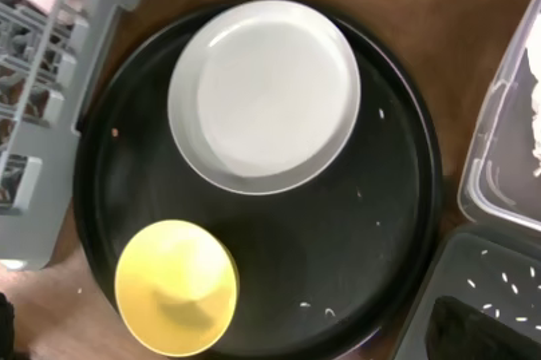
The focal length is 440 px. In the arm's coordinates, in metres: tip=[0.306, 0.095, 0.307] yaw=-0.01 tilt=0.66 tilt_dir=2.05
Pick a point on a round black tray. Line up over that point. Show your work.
Round black tray: at (330, 241)
Going straight down, the gripper lands at: (340, 245)
Error right in the picture ≈ -0.009 m
Error up in the picture ≈ 0.004 m
Picture right, in the arm's axes = (cos(yaw), sin(yaw)) = (cos(-0.01), sin(-0.01)) = (1.000, -0.010)
Picture up, in the arm's axes = (-sin(yaw), cos(yaw)) = (0.010, 1.000)
Move = error right × picture right + error up × picture up = -0.009 × (1.000, -0.010) + 0.004 × (0.010, 1.000) = (-0.009, 0.004) m
Target = tip + move = (0.306, 0.095) + (-0.009, 0.004) = (0.297, 0.099) m
Distance to move = √((-0.009)² + 0.004²) = 0.010 m
Already lined up (within 0.02 m)? 0.010 < 0.02, so yes
